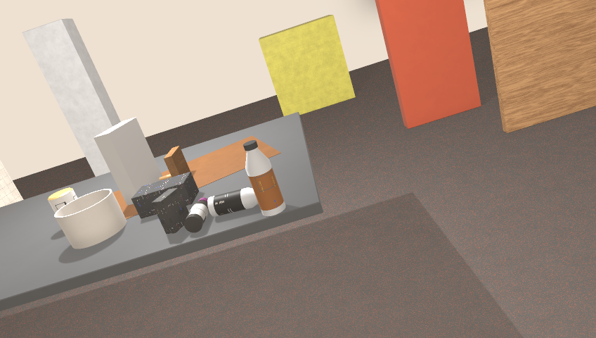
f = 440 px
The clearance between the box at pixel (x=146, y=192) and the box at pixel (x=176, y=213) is 8.4 cm.
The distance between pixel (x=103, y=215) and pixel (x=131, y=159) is 25.9 cm.
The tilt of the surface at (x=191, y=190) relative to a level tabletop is 90 deg.
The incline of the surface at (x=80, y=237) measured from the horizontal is 89 deg.
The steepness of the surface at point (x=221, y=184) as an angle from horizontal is 0 deg.
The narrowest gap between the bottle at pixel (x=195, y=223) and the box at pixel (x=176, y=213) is 1.6 cm.
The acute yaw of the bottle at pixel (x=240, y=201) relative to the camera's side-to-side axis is 6 deg.
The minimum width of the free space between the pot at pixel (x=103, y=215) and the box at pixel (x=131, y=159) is 8.9 cm.
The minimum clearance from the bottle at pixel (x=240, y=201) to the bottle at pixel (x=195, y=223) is 1.2 cm.
